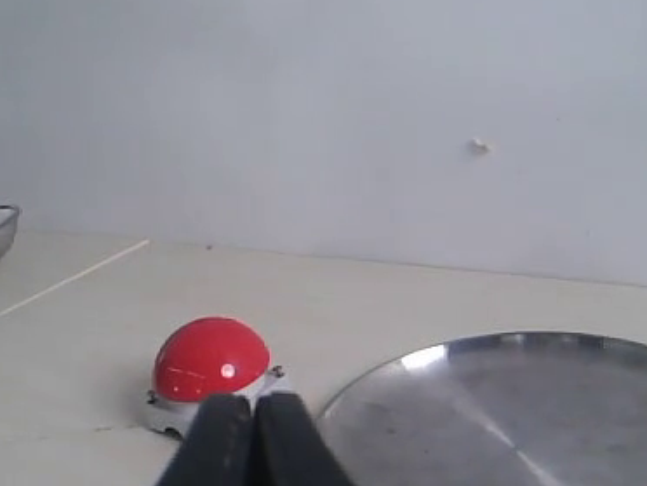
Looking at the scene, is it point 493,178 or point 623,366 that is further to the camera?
point 493,178

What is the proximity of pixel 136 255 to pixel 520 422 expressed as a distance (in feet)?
2.07

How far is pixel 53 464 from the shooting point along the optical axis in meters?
0.64

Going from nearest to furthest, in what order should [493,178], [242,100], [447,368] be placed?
1. [447,368]
2. [493,178]
3. [242,100]

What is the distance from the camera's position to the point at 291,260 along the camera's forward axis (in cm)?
95.9

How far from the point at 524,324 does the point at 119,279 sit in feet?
1.65

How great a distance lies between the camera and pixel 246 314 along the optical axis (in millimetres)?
842

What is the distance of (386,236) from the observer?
89.0 centimetres

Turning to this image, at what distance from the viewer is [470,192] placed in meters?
0.81

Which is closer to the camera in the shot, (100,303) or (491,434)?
(491,434)

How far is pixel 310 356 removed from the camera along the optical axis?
2.401 feet

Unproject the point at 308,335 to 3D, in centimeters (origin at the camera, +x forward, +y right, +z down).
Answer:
(76.9, -1.4, 8.2)

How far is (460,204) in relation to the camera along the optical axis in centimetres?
82.5

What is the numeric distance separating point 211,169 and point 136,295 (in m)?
0.17

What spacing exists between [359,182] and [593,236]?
0.769 feet

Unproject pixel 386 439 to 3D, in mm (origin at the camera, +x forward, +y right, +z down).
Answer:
(589, 42, 132)

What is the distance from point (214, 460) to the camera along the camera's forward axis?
0.10 meters

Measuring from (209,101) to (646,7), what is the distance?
18.35 inches

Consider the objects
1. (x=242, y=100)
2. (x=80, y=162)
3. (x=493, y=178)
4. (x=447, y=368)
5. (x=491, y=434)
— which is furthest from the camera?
(x=80, y=162)

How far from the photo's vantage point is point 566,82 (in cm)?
72.1

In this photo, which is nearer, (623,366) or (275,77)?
(623,366)

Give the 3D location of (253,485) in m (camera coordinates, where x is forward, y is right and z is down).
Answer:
(0.100, -0.008, 0.028)

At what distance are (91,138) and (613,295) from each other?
67.1 cm
